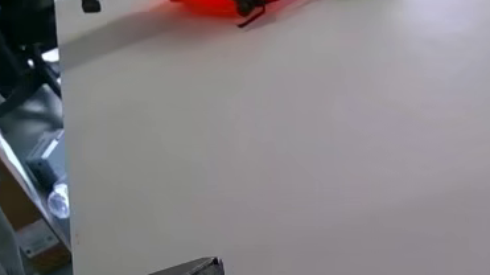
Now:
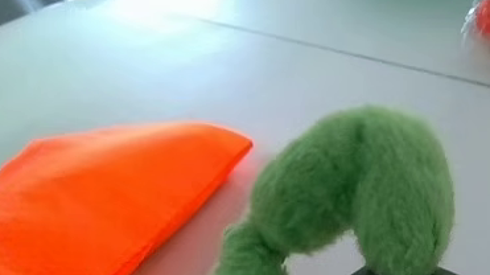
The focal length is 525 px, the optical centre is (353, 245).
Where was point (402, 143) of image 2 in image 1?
moved
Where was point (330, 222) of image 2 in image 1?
moved
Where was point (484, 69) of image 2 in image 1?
out of view
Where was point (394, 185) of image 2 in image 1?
moved
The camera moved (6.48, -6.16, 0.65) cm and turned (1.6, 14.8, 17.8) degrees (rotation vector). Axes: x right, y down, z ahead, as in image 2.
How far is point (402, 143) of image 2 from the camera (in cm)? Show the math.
Same point in image 1: it moved, so can't triangulate
Depth: about 9.0 cm
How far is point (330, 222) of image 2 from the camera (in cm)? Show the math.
Same point in image 1: it moved, so can't triangulate
Depth: about 10.0 cm
